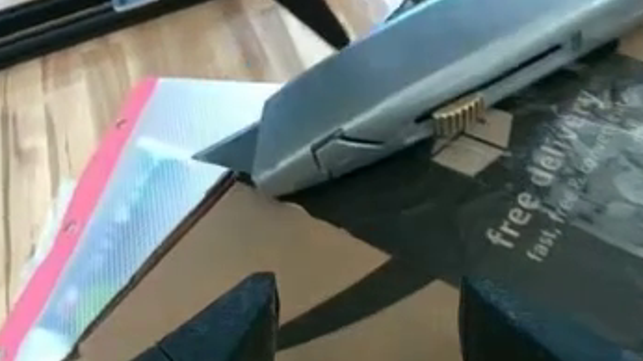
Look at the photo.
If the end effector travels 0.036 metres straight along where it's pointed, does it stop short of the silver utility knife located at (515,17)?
yes
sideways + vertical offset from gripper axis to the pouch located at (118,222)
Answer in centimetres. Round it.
left by 17 centimetres, then down by 12 centimetres
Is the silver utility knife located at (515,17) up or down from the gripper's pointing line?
up
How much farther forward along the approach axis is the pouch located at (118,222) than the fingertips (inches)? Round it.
13 inches
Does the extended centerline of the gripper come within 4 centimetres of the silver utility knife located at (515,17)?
no
